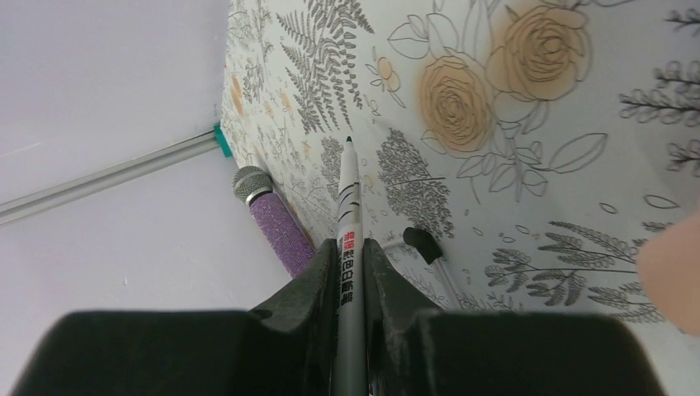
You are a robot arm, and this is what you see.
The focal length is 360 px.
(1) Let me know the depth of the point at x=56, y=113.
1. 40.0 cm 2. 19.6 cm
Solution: 1. 40.0 cm
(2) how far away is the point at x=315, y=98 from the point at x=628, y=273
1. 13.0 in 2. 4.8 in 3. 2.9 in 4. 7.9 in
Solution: 4. 7.9 in
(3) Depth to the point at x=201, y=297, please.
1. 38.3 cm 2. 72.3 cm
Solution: 2. 72.3 cm
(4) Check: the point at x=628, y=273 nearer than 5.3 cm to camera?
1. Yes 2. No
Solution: 2. No
